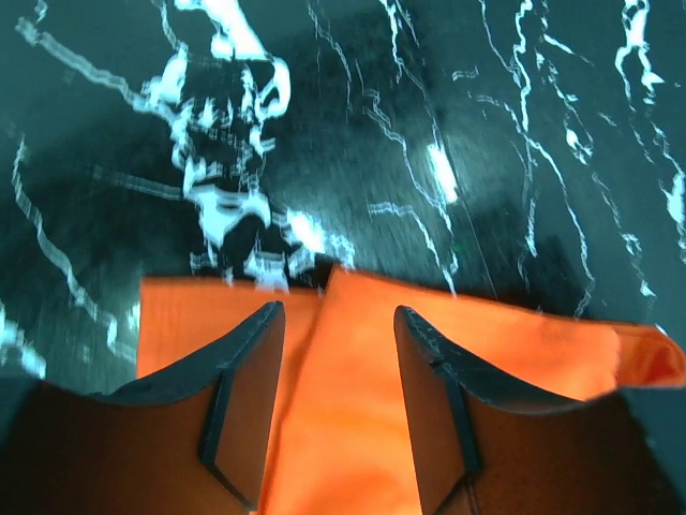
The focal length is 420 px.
depth from camera for the spot at pixel <303, 276>
In centimetres, please.
=> 18
depth from camera for the spot at pixel <462, 327>
In centimetres, please.
=> 19
depth from camera for the spot at pixel <606, 355>
In centimetres, please.
=> 19
depth from camera for the spot at pixel <382, 359>
In centimetres, please.
=> 18
depth from camera for the spot at pixel <160, 27>
In centimetres, please.
=> 15
depth from camera for the spot at pixel <293, 127>
In centimetres, please.
=> 17
Please tell me the depth of the spot at pixel <416, 152> as seen from the camera. In centimetres, please.
=> 18
